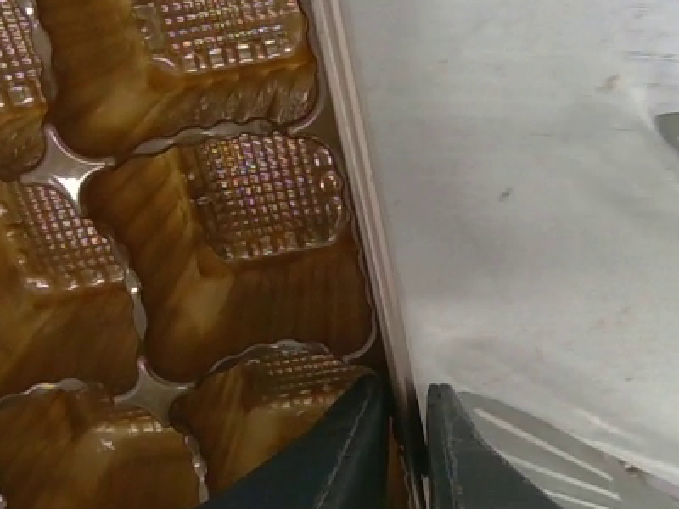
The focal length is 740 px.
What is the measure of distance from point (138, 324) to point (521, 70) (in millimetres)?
102

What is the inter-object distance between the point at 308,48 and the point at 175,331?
68mm

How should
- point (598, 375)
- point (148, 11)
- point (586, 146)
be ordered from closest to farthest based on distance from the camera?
point (148, 11)
point (586, 146)
point (598, 375)

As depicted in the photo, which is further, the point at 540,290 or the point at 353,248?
the point at 540,290

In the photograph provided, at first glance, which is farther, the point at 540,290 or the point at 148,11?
the point at 540,290

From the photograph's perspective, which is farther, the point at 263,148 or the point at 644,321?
the point at 644,321

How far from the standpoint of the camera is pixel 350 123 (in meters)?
0.156

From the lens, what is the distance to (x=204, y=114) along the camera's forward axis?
153 mm

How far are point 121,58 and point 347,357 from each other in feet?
0.251

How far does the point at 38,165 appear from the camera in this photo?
15.7 centimetres

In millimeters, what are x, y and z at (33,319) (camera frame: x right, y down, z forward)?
(-66, 15, 168)

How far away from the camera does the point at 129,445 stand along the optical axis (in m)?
0.174

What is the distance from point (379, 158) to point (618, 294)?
0.234 ft

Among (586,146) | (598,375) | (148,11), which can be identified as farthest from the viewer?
(598,375)

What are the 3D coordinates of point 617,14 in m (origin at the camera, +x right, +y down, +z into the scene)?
(0.061, -0.052, 0.158)

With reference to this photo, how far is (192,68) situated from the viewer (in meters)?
0.151

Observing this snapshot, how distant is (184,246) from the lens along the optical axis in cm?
16.2

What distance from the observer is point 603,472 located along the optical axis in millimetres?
204

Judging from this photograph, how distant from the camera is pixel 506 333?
188 millimetres

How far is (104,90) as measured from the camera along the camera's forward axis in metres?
0.152

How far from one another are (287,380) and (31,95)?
7.8 cm

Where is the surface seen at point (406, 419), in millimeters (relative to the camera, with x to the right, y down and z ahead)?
(15, 35, 153)
